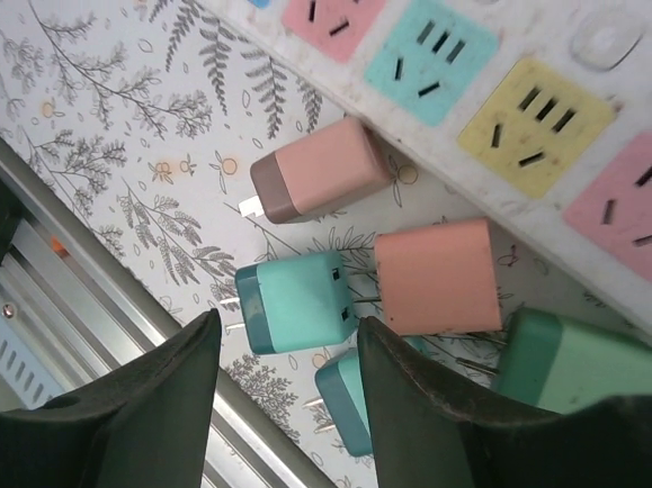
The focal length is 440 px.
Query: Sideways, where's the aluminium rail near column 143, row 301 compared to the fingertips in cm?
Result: 8.7 centimeters to the left
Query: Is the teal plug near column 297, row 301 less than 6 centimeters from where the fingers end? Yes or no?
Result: yes
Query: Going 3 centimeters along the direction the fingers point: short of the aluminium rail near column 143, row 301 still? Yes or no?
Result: yes
